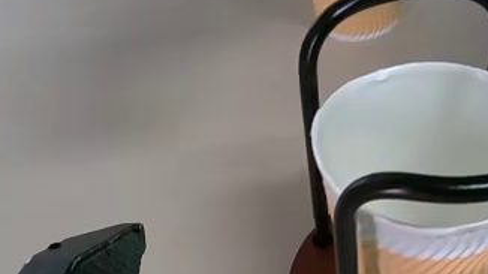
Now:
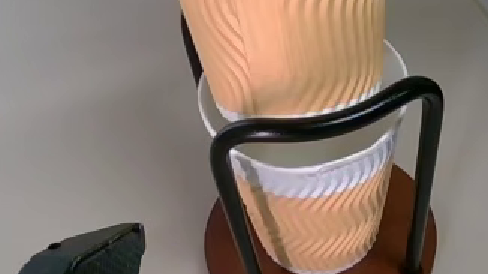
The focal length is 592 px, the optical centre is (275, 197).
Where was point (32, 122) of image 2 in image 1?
[111, 145]
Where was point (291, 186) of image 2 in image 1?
[412, 246]
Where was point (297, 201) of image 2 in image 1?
[414, 262]
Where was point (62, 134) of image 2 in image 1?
[141, 160]
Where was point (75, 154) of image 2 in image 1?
[153, 183]
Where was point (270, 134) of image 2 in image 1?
[414, 192]
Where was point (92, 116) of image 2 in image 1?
[173, 144]
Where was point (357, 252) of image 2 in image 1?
out of view
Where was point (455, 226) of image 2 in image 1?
out of view
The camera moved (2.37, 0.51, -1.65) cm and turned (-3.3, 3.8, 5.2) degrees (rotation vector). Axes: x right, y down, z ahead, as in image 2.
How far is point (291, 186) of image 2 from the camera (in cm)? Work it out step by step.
Same point in image 1: (412, 246)
Lens distortion: small
Corrected for the turn = (412, 246) rotated by (3.3, -3.8, -5.2) degrees = (373, 201)
Parallax in x = 373 − 291 = 82 px
Pixels from centre = 373 − 275 = 98 px
Depth = (focal length × move right − pixels from centre × move ahead) / parallax = (592 × 2.37 − 98 × (-1.65)) / 82 = (1403.04 − (-161.7)) / 82 = 1564.74 / 82 = 19.1 cm
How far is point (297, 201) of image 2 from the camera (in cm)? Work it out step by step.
Same point in image 1: (414, 262)
Lens distortion: small
Corrected for the turn = (414, 262) rotated by (3.3, -3.8, -5.2) degrees = (376, 216)
Parallax in x = 376 − 297 = 79 px
Pixels from centre = 376 − 275 = 101 px
Depth = (focal length × move right − pixels from centre × move ahead) / parallax = (592 × 2.37 − 101 × (-1.65)) / 79 = (1403.04 − (-166.65)) / 79 = 1569.69 / 79 = 19.9 cm
